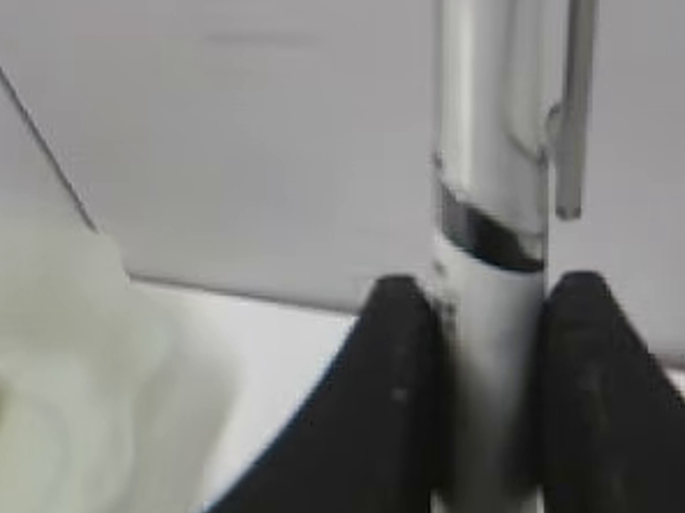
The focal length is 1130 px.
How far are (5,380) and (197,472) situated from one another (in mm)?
123

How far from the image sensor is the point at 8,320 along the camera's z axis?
1.940ft

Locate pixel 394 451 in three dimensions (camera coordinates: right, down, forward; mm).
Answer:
(4, 15, 88)

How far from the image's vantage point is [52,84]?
19.75 inches

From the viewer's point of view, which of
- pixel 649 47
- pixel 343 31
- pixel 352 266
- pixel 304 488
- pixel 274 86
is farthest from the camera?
pixel 352 266

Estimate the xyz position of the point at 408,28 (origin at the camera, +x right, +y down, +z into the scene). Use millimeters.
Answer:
(22, -80, 393)

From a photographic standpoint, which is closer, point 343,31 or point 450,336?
point 450,336

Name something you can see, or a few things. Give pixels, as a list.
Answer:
- clear-plastic pen (496,146)

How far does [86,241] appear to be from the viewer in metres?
0.571

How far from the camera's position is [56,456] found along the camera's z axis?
54.7 cm

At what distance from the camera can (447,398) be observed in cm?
11.3

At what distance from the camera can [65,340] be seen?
580 millimetres

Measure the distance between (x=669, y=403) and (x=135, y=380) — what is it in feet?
1.574

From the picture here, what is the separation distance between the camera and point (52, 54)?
483 mm

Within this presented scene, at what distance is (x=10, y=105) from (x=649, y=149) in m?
0.289

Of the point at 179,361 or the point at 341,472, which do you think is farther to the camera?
the point at 179,361

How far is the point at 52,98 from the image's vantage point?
51.0 cm

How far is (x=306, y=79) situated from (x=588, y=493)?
36.2 cm
